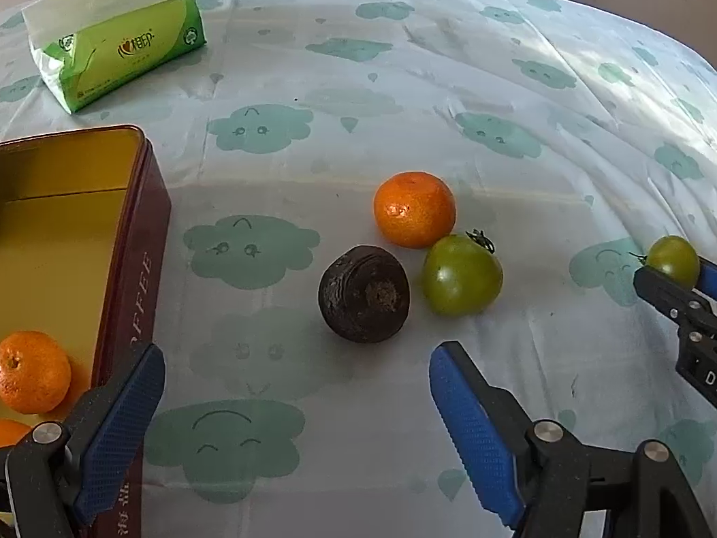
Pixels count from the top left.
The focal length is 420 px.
Between the green tissue pack and the dark fruit @ <365, 287>, the one that comes first in depth is the dark fruit.
Edge to edge, the orange @ <414, 204> spans 0.040 metres.
The range from the camera to the orange @ <414, 204> is 0.188 metres.
